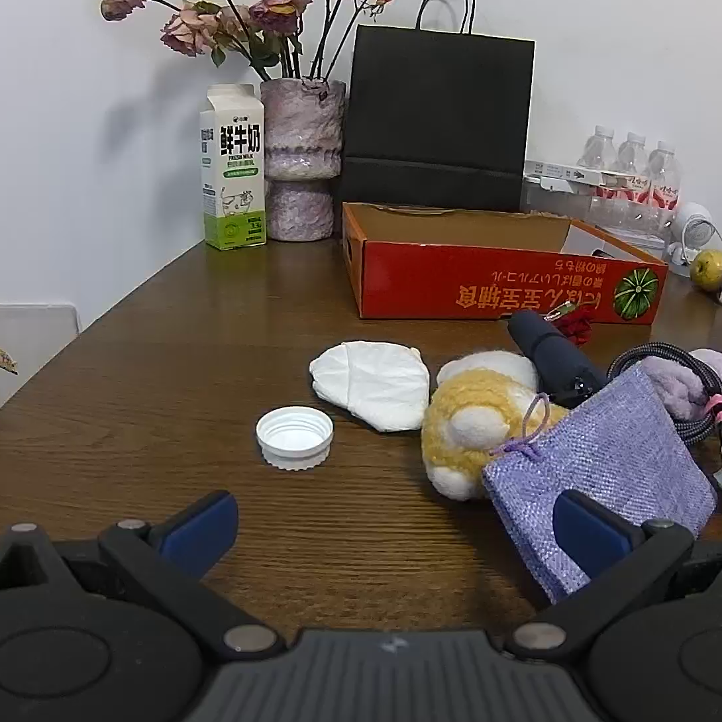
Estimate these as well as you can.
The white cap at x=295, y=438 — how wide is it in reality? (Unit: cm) Approximately 4.0 centimeters.
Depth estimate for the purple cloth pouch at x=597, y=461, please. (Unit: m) Approximately 0.194 meters.
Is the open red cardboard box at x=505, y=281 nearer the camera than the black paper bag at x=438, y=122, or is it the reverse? The open red cardboard box.
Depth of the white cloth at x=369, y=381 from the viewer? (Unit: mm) Approximately 312 millimeters.
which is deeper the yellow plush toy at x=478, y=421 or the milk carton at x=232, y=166 The milk carton.
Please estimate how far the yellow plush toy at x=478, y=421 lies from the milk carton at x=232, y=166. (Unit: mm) Approximately 549 millimeters.
